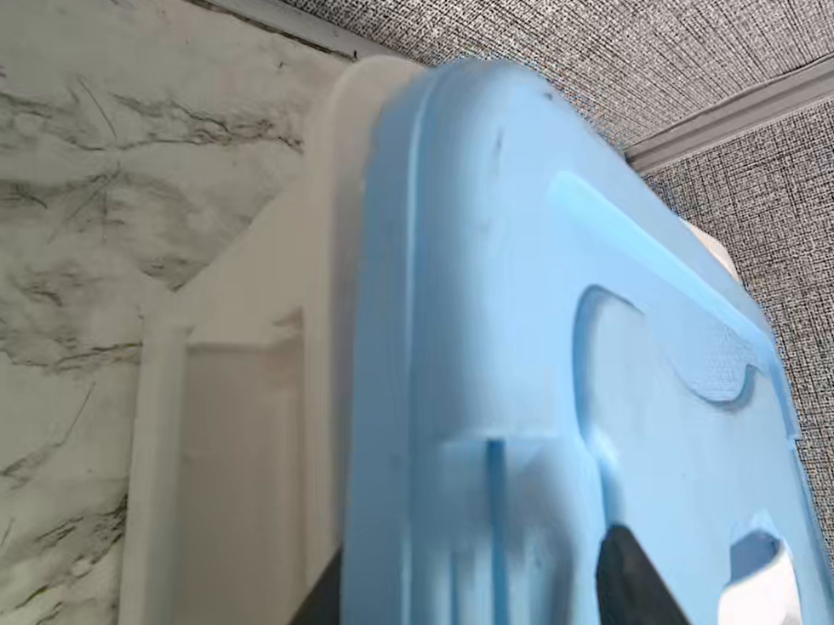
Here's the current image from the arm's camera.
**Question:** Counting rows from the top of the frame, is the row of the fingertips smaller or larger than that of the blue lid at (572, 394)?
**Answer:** The row number is larger for the fingertips.

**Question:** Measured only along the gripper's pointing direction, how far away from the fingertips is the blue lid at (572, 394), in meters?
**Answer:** 0.028 m or so.

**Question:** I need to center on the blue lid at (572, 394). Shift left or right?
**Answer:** I'm going with right.

